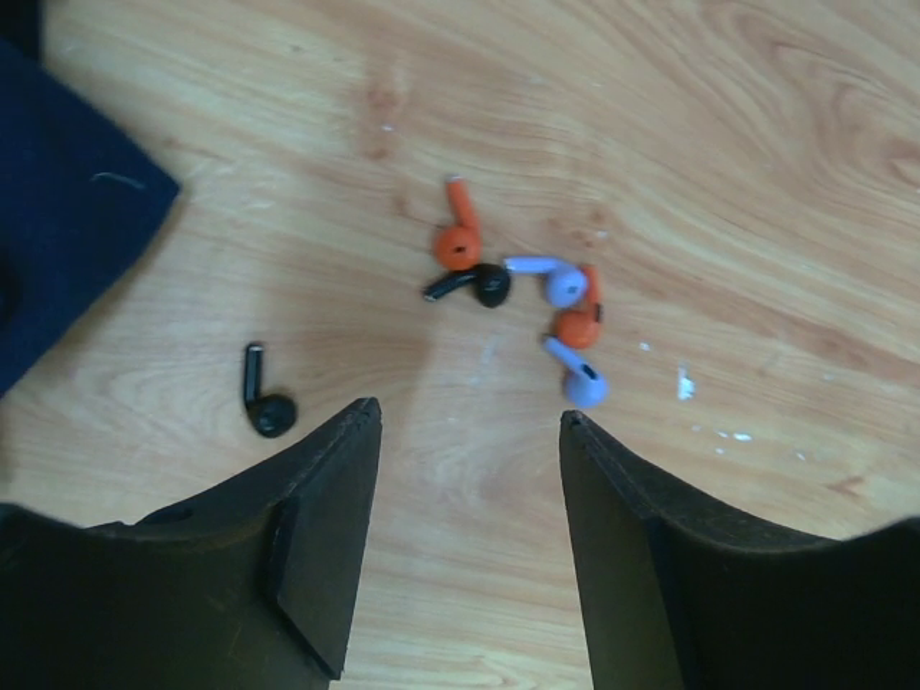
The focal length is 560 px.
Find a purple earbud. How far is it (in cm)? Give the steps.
Location: (567, 281)
Edge pixels: (527, 256), (581, 299)
Size in the image = sqrt((581 - 527)**2 + (299 - 256)**2) = 69 px
Physical size ~ 2.6 cm
Depth = focal length * physical size / size in the image = 560 * 2.6 / 69 = 21.1 cm
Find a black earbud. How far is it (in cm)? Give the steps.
Location: (490, 279)
Edge pixels: (437, 280), (509, 287)
Size in the image = sqrt((509 - 437)**2 + (287 - 280)**2) = 72 px
Physical size ~ 2.6 cm
Depth = focal length * physical size / size in the image = 560 * 2.6 / 72 = 20.2 cm
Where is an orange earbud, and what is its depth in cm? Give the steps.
Location: (580, 324)
Edge pixels: (570, 347), (599, 281)
Size in the image = sqrt((599 - 570)**2 + (347 - 281)**2) = 72 px
Physical size ~ 2.8 cm
Depth = focal length * physical size / size in the image = 560 * 2.8 / 72 = 21.8 cm
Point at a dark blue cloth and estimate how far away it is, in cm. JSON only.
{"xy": [84, 197], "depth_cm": 14.6}
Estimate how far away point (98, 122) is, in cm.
15.3
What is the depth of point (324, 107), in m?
0.19
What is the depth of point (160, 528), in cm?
6.6
